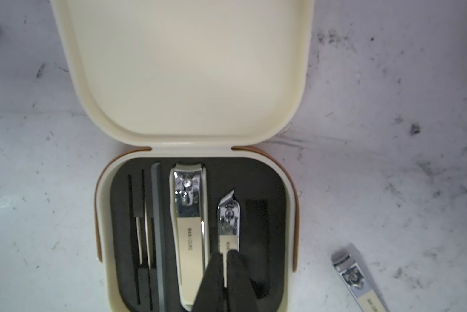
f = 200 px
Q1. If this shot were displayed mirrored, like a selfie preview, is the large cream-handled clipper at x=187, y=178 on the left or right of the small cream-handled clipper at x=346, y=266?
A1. right

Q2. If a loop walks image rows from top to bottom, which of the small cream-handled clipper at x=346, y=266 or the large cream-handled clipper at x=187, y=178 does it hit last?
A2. the small cream-handled clipper

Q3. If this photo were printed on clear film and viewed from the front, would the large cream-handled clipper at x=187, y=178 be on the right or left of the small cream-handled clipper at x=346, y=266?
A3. left

